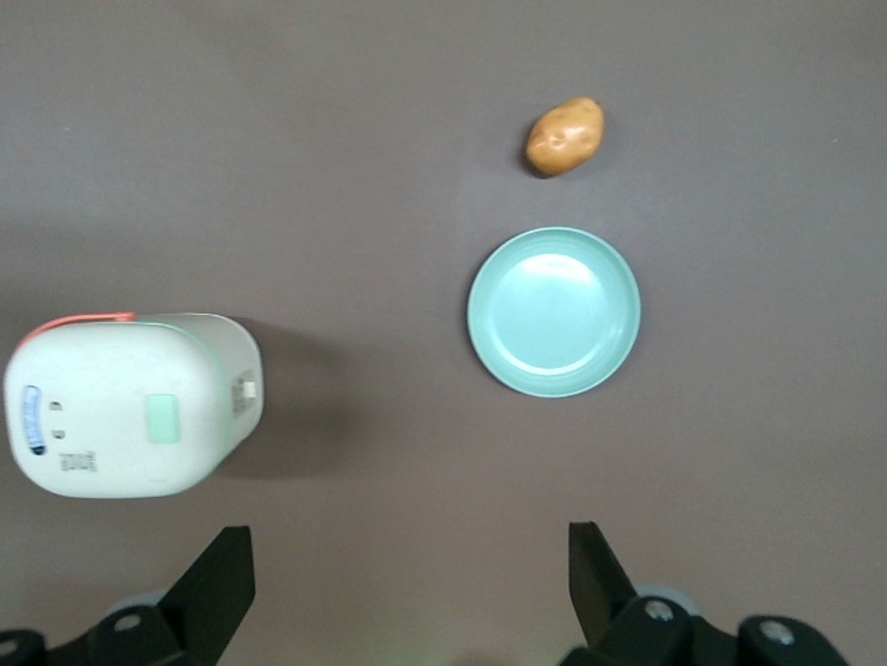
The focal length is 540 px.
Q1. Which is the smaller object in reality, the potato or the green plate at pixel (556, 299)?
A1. the potato

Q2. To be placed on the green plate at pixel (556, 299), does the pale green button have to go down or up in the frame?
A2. up

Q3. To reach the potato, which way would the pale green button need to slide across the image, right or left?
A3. right

